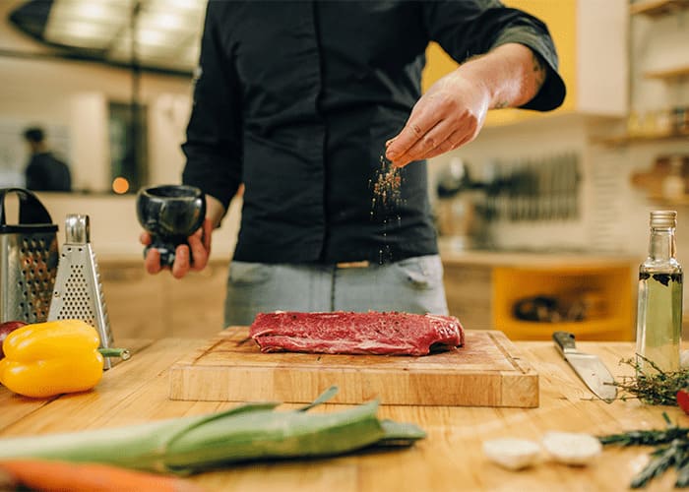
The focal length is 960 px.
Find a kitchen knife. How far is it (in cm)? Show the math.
Pixel: (587, 367)
Edges: (555, 332), (614, 399)
Span in pixels = √((614 - 555)² + (399 - 332)²) = 89 px
Physical span ≈ 11.5 cm
Depth = focal length · physical span / span in pixels = 960 · 11.5 / 89 = 124.0 cm
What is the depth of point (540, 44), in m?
1.349
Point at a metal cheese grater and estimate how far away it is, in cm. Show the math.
Pixel: (80, 282)
Edges: (70, 214), (105, 367)
Span in pixels = √((105 - 70)² + (367 - 214)²) = 157 px
Physical span ≈ 21.1 cm
Depth = focal length · physical span / span in pixels = 960 · 21.1 / 157 = 129.0 cm
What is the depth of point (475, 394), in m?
1.135
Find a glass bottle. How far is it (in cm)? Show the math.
Pixel: (660, 297)
Edges: (658, 366), (662, 211)
Span in pixels = √((662 - 658)² + (366 - 211)²) = 155 px
Physical span ≈ 18.9 cm
Depth = focal length · physical span / span in pixels = 960 · 18.9 / 155 = 117.1 cm
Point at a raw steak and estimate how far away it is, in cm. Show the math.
Pixel: (355, 333)
Edges: (249, 331), (462, 335)
Span in pixels = √((462 - 249)² + (335 - 331)²) = 213 px
Physical span ≈ 28.2 cm
Depth = focal length · physical span / span in pixels = 960 · 28.2 / 213 = 127.1 cm
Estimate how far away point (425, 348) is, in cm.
122.8
